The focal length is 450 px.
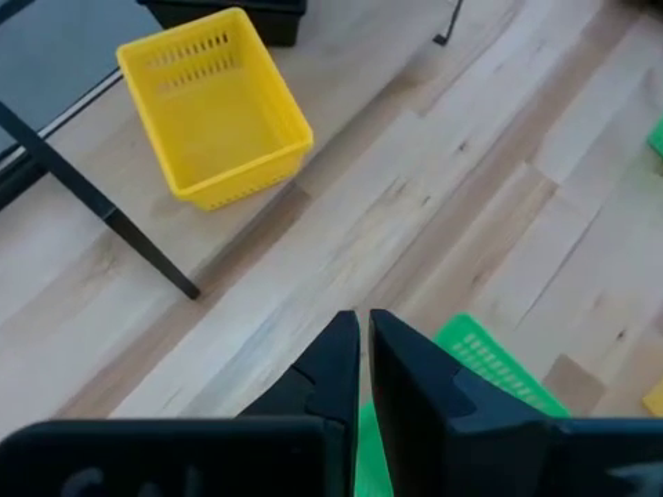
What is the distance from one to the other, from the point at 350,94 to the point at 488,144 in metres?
0.16

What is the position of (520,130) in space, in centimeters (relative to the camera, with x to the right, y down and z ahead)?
(20.2, -12.7, 48.5)

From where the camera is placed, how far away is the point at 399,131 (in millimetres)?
478

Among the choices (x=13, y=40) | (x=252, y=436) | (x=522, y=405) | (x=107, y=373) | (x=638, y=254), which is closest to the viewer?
(x=252, y=436)

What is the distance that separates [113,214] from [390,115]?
0.33 metres

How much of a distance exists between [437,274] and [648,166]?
26.3cm

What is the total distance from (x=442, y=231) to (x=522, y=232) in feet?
0.26

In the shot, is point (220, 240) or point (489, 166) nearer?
point (220, 240)

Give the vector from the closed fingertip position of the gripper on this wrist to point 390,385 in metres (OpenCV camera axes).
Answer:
(0.004, 0.005, -0.026)

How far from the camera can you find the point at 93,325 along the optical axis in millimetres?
393

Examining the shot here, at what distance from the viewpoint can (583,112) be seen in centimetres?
49.6

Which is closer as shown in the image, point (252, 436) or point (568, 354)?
point (252, 436)

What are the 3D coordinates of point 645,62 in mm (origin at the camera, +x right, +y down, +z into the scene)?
(364, -215, 525)

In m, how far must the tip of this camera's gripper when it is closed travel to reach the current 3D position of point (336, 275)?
0.31

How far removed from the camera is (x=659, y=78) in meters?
0.52

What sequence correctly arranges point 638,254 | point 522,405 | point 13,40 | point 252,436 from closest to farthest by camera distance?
point 252,436 < point 522,405 < point 638,254 < point 13,40

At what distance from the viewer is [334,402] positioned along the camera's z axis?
63 mm

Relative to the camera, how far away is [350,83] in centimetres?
44.2

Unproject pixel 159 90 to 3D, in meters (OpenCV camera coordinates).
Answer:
(-0.157, -0.144, 0.404)

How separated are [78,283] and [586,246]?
1.594 feet

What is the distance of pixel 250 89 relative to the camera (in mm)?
418

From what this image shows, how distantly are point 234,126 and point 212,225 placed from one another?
9.9cm

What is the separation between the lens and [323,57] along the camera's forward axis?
452 mm

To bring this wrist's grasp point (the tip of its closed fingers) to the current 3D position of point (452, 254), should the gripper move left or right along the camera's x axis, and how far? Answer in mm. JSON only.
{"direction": "right", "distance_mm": 108}

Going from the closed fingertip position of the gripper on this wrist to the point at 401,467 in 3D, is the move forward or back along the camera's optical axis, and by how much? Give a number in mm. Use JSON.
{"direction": "back", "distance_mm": 31}

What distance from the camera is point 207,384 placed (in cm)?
38.0

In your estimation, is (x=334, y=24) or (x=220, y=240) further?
(x=334, y=24)
